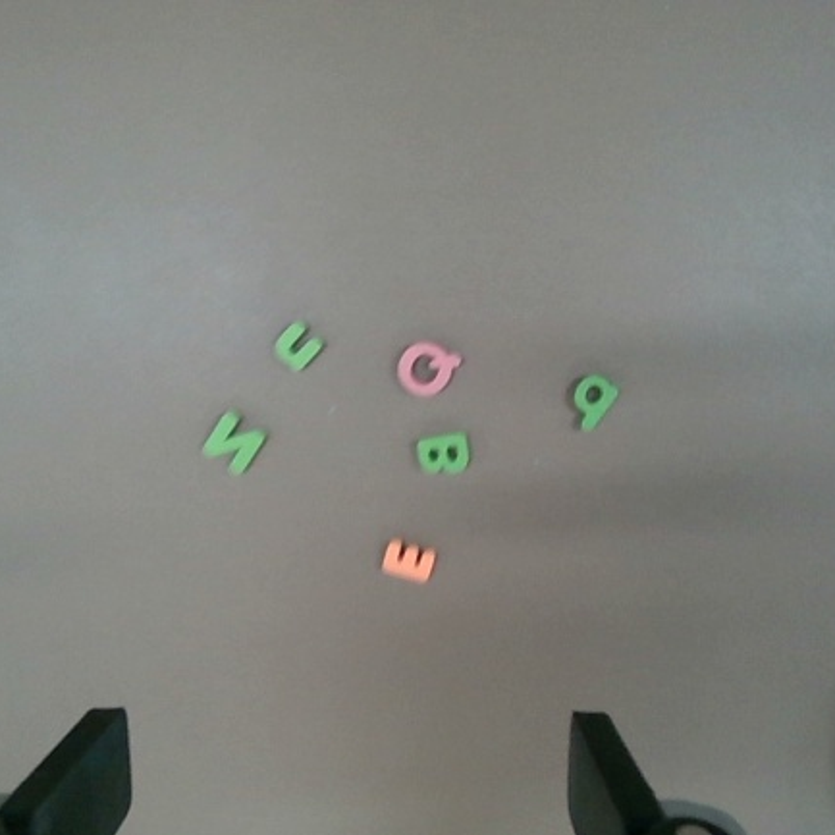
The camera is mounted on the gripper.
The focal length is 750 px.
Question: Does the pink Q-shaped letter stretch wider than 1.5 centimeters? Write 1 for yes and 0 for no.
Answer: 1

